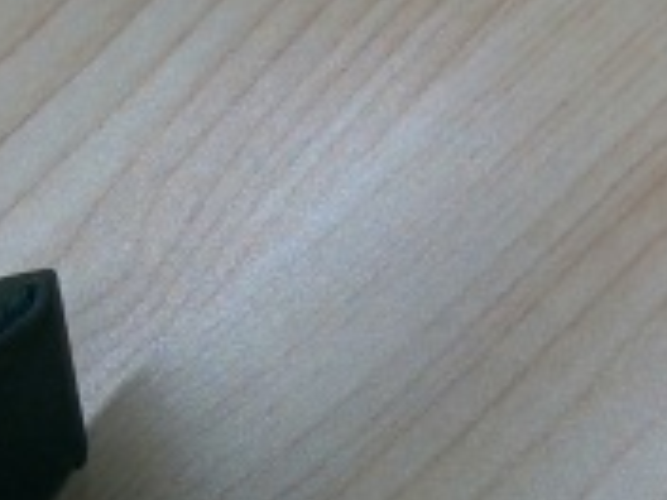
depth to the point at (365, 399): 10 centimeters
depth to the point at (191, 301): 11 centimeters
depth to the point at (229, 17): 13 centimeters
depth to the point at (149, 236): 11 centimeters
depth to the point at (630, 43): 12 centimeters
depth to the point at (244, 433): 10 centimeters
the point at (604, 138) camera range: 11 centimeters
